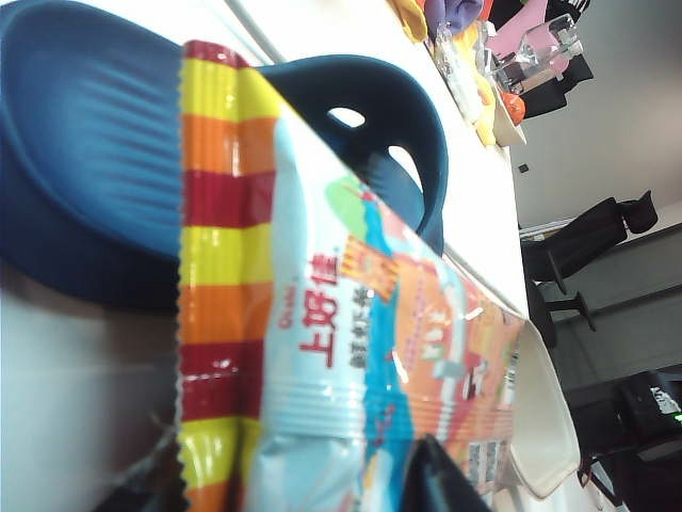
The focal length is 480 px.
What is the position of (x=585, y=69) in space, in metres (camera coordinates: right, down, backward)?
(1.663, -1.324, -3.437)

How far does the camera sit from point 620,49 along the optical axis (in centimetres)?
428.0

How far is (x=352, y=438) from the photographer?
0.082 meters

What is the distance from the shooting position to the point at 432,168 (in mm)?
209

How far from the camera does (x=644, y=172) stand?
4.594 m

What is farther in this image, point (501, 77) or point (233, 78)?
point (501, 77)

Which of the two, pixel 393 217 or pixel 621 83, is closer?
pixel 393 217

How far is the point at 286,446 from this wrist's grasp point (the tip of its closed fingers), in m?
0.017

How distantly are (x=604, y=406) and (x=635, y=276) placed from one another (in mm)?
3984

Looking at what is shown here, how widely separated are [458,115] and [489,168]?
115 millimetres

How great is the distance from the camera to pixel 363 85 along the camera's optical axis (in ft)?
0.712

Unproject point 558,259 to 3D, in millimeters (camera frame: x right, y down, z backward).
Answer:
(1319, 15, -3068)

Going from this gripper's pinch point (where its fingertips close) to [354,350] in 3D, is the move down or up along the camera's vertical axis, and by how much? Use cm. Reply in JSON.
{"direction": "up", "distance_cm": 2.1}

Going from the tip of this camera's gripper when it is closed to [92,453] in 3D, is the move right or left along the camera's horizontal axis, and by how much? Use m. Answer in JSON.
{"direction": "left", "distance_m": 0.057}

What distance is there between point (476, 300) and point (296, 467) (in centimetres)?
6.2

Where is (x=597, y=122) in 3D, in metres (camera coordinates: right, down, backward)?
(2.321, -1.269, -4.568)

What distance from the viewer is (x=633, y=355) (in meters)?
3.662

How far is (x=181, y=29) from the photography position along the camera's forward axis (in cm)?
22.9

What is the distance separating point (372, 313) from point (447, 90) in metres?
0.744

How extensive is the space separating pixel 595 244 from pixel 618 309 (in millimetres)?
1140

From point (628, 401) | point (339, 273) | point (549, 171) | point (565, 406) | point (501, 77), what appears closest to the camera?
point (339, 273)

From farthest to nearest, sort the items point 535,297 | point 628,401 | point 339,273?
point 535,297, point 628,401, point 339,273

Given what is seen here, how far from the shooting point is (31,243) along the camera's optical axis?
112 mm

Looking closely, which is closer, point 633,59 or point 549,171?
point 633,59

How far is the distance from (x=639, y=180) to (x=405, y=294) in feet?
17.574

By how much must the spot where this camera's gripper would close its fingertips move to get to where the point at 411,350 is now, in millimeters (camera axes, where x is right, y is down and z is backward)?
(22, -19, -2)

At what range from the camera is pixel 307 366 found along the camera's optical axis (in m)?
0.083
